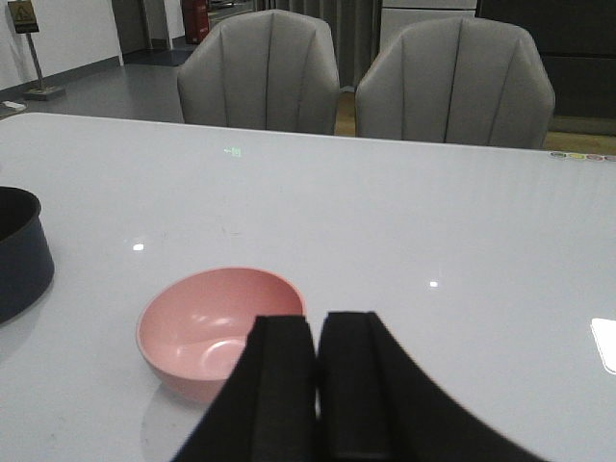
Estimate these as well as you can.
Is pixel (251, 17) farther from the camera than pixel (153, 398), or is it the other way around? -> pixel (251, 17)
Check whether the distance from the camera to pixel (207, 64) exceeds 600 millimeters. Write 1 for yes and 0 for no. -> 1
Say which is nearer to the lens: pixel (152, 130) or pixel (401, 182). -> pixel (401, 182)
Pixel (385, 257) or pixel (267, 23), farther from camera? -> pixel (267, 23)
